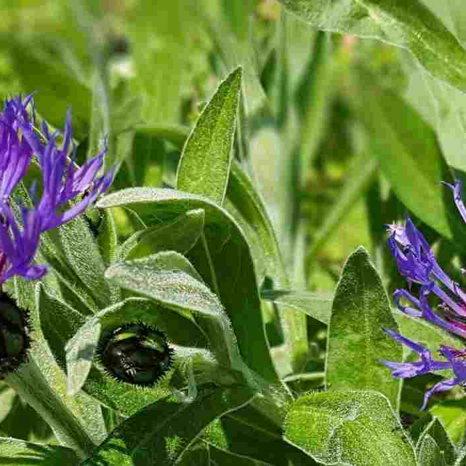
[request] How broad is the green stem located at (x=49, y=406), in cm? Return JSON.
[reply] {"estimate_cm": 0.5}
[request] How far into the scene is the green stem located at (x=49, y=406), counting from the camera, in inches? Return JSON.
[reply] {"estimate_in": 11.8}
